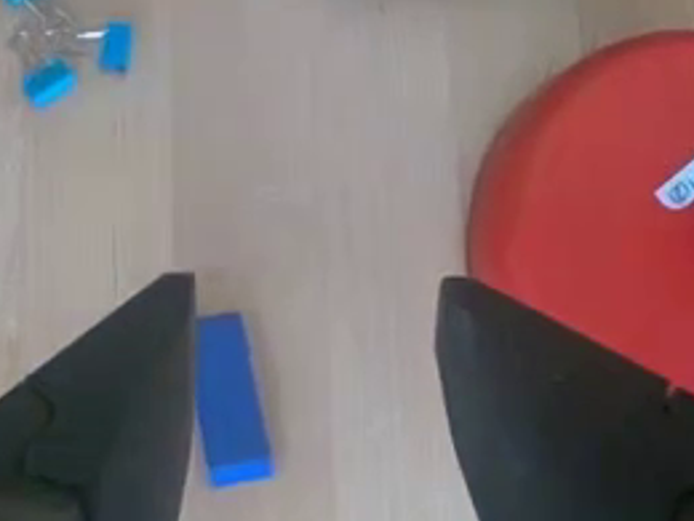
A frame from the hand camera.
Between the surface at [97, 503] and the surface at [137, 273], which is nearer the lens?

surface at [97, 503]

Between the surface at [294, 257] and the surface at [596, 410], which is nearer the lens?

surface at [596, 410]

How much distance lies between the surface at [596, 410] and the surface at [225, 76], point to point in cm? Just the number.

22.9

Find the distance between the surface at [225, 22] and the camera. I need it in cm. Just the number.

28.7

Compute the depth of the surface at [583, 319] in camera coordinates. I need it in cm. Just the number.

27.0

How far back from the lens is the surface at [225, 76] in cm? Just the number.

28.4

